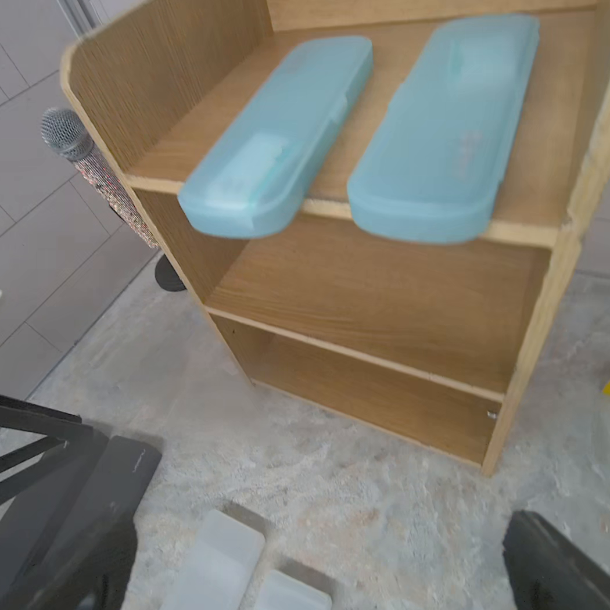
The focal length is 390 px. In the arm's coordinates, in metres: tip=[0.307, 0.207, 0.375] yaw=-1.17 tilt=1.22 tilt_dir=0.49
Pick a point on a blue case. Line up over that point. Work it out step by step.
Blue case: at (243, 192)
Going straight down, the gripper lands: below the image
Offset right in the image: about -0.050 m
Offset up in the image: about 0.166 m
Image right, in the arm's axes = (cos(yaw), sin(yaw)) = (cos(-1.17), sin(-1.17)) = (0.390, -0.921)
Image up, in the arm's axes = (-sin(yaw), cos(yaw)) = (0.921, 0.390)
Move = offset right * image right + offset up * image up = -0.050 * (0.390, -0.921) + 0.166 * (0.921, 0.390) = (0.133, 0.111) m
Target = tip + move = (0.307, 0.207) + (0.133, 0.111) = (0.440, 0.318) m
Distance to move = sqrt(0.133^2 + 0.111^2) = 0.173 m
Lined up before moving (within 0.02 m)? 0.173 >= 0.02, so no
